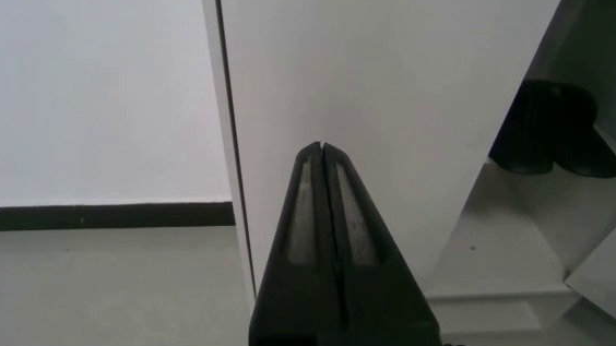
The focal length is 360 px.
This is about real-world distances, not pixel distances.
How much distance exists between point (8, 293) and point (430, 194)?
0.883 metres

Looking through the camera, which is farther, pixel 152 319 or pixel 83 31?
pixel 152 319

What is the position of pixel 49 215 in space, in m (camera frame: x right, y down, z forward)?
(-0.616, 0.102, 0.810)

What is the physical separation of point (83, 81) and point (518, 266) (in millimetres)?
857

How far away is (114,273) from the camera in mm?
774

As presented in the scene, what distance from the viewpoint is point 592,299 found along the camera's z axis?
599 mm

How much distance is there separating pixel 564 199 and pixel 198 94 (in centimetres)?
69.3

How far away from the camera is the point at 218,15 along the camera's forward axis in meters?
0.265

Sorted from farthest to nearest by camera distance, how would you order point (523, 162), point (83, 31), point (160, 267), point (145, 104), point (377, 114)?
point (160, 267) → point (145, 104) → point (83, 31) → point (523, 162) → point (377, 114)

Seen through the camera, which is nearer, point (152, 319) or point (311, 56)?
point (311, 56)

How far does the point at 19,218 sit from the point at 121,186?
0.283 metres

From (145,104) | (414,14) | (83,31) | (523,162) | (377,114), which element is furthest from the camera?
(145,104)

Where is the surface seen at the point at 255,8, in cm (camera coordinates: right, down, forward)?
(-4.1, -12.7, 26.9)

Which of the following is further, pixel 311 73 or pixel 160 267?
pixel 160 267

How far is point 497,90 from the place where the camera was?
0.340 metres

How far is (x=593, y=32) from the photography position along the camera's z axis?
0.591 m

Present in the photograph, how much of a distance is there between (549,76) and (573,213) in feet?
0.850

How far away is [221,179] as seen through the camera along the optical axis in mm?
779

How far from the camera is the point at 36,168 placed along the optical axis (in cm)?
73.5

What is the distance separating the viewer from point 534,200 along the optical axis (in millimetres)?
733

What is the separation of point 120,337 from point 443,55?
0.752 metres

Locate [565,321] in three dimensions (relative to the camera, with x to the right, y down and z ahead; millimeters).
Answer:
(530, 307, 755)

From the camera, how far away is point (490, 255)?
67.2cm
